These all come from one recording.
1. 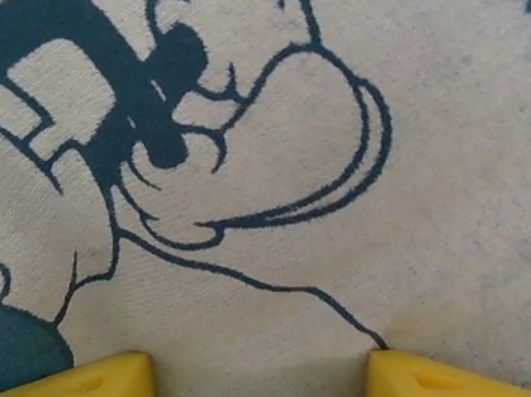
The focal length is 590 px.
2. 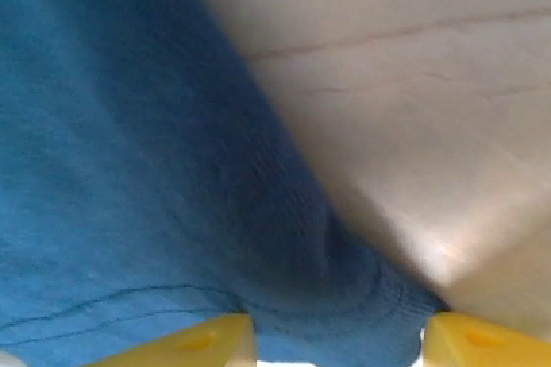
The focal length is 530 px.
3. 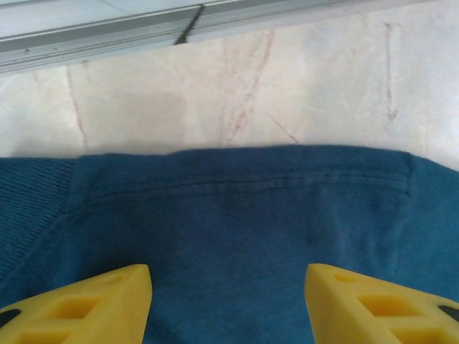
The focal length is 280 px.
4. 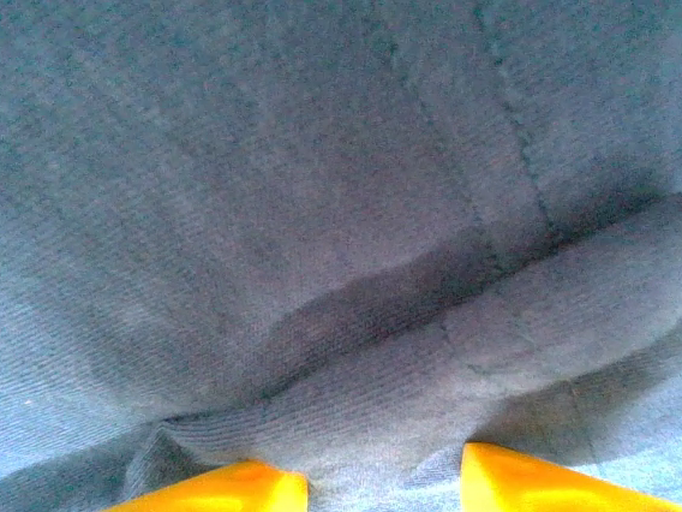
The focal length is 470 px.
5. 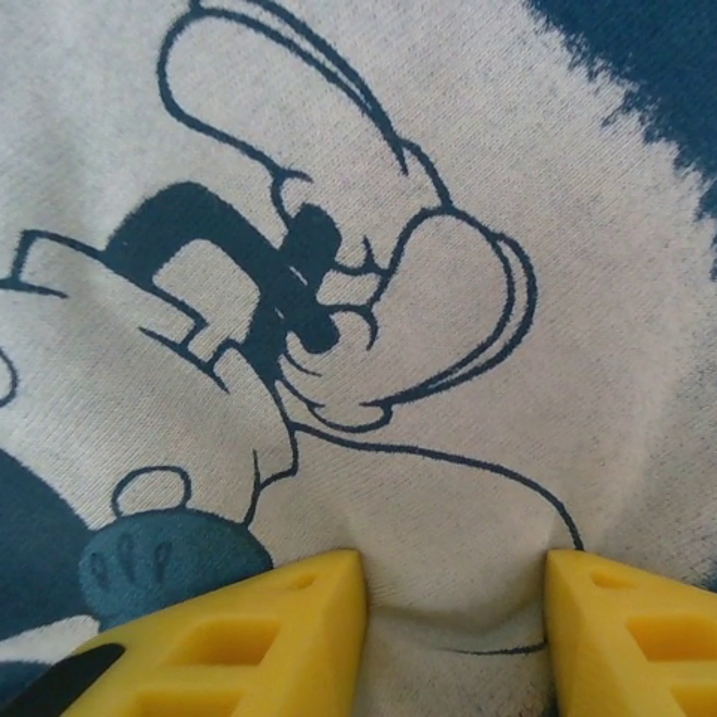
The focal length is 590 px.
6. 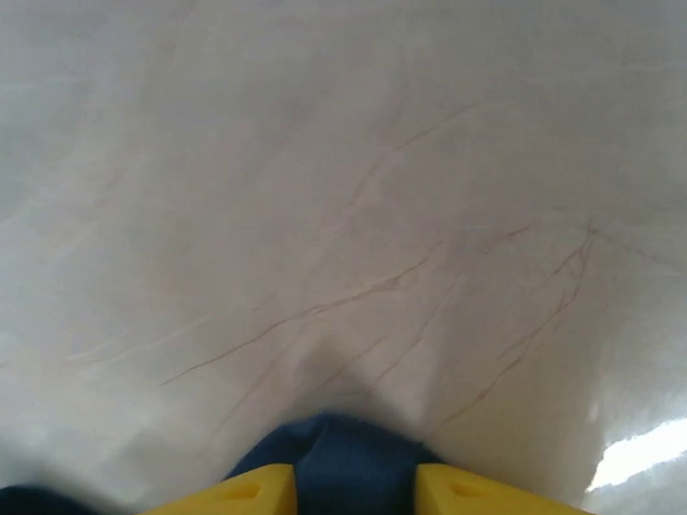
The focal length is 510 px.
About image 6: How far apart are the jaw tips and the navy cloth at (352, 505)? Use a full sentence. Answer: The navy cloth at (352, 505) sits 3 mm from the gripper's fingertips.
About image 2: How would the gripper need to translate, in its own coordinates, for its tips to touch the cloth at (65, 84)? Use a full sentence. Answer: The TCP reaches the cloth at (65, 84) after a tool-frame translation of 34 mm left, 50 mm up and 7 mm back.
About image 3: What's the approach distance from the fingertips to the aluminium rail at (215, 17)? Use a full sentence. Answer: The along-axis distance from the fingertips to the aluminium rail at (215, 17) works out to 39 mm.
